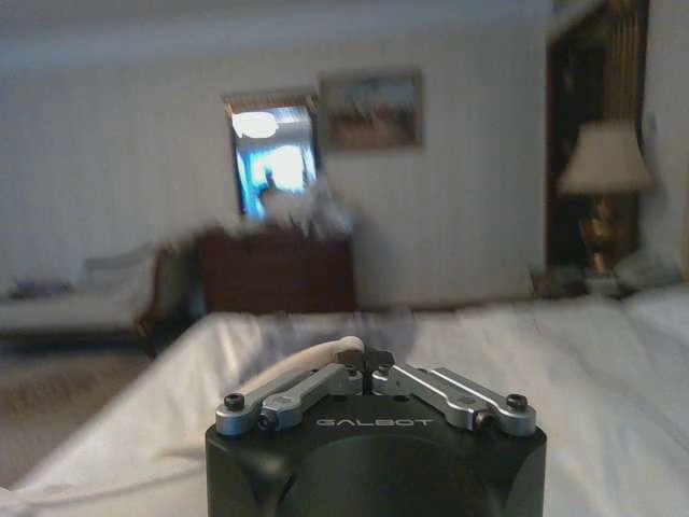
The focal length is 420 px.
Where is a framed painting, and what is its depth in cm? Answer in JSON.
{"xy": [368, 108], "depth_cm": 337.8}
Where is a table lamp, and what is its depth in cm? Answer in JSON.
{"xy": [603, 162], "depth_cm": 201.5}
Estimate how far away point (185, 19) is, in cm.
333.4
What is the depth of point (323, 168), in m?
3.488
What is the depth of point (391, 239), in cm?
356.6
